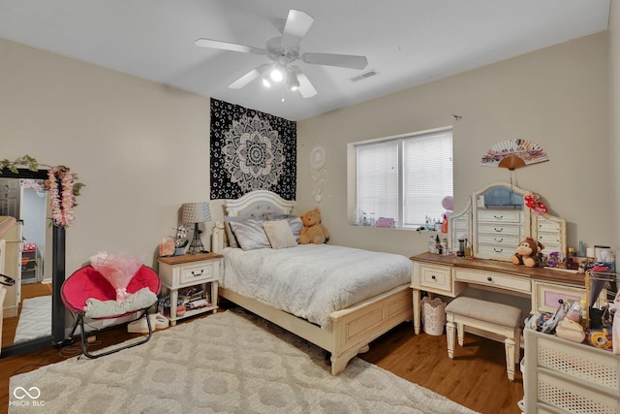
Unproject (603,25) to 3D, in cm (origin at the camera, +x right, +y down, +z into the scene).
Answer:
(223, -138, 212)

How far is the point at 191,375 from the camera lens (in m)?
2.05

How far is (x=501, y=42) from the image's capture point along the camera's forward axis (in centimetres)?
235

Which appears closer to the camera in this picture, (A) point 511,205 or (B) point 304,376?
(B) point 304,376

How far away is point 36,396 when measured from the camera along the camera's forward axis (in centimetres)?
182

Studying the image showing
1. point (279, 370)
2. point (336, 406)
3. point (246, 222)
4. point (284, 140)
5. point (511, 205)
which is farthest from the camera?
point (284, 140)

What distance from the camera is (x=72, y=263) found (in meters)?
2.66

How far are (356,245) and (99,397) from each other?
9.55 feet

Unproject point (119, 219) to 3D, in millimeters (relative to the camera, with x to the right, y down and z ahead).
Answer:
(-2008, 133, 2932)

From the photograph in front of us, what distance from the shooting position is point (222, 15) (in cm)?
201

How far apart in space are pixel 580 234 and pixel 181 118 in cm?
413

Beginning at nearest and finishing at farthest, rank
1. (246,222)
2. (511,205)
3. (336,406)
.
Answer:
(336,406), (511,205), (246,222)

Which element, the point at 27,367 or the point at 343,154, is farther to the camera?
the point at 343,154

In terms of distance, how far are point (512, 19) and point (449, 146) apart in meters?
1.27

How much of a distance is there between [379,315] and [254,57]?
262cm

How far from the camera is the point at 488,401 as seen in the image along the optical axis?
5.92 feet

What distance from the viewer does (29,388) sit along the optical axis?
1.91m

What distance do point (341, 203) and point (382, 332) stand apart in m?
1.93

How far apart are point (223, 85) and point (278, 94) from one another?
2.17 feet

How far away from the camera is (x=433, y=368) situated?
2.16m

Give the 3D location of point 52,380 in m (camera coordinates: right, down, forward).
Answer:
(-1.84, 1.24, 1.99)

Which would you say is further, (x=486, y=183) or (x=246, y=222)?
(x=246, y=222)

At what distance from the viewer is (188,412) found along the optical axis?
5.55 feet
